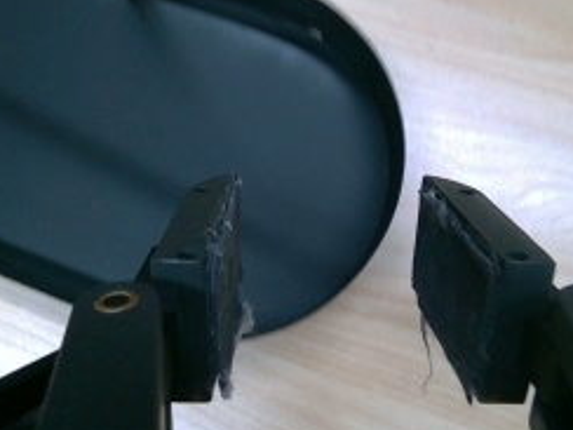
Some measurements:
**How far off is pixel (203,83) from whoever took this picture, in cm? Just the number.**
23.7

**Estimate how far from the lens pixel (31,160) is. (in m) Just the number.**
0.234

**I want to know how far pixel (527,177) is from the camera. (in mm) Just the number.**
227

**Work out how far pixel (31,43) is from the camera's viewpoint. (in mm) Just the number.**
243

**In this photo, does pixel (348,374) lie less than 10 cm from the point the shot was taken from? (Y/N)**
N.

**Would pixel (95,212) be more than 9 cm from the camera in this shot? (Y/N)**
Y.

